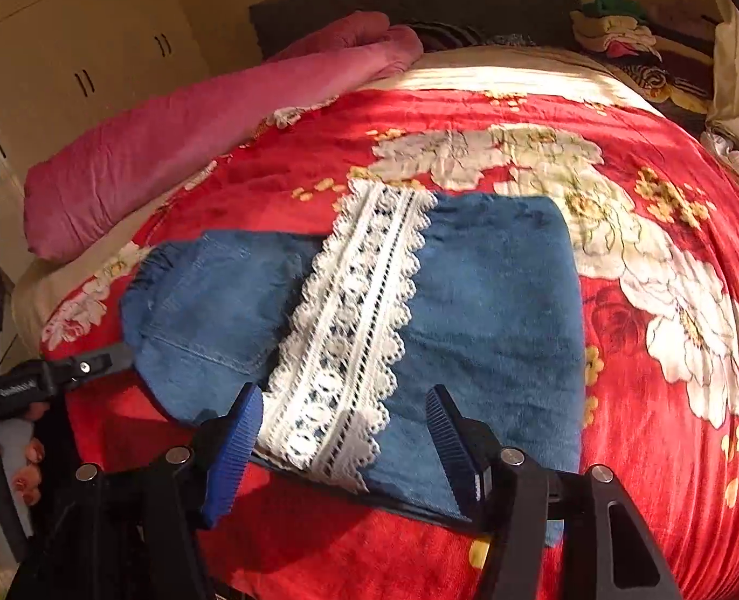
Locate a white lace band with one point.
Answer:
(347,342)

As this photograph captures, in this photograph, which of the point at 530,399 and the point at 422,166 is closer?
the point at 530,399

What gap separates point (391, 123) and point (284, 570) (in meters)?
0.54

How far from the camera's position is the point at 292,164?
39.9 centimetres

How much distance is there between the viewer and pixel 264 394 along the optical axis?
6.40 inches

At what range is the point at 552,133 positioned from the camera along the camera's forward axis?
1.107ft

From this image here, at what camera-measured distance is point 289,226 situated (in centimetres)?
31.6

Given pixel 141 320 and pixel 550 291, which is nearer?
pixel 550 291

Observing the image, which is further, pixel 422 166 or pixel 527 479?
pixel 422 166

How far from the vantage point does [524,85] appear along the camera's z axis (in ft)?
1.85

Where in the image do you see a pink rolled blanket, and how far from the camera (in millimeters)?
[197,132], 558 millimeters

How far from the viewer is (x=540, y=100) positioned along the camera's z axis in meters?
0.46

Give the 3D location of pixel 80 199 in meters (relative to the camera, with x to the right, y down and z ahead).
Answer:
(-0.579, -0.212, 0.455)

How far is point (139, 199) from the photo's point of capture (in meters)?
0.55

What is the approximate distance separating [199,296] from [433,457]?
0.613 feet

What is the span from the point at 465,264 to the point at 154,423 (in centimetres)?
24.9

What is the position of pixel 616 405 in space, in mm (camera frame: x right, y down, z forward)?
(137, 56, 137)

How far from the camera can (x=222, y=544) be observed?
142 mm

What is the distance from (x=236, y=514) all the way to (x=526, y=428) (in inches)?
6.43
